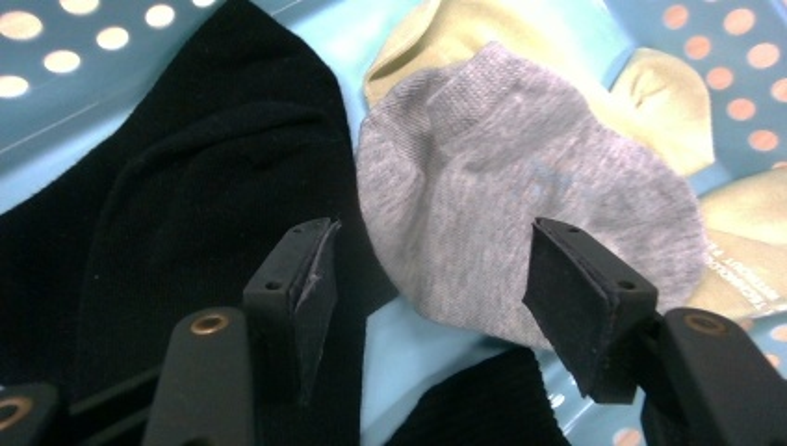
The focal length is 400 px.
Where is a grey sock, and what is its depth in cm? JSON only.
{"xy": [518, 196], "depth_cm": 12.8}
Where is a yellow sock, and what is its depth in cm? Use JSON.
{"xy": [650, 91], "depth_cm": 16.2}
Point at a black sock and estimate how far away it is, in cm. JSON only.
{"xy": [175, 214], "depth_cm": 11.7}
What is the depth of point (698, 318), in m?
0.065
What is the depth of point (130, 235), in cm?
11.4
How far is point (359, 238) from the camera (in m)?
0.132
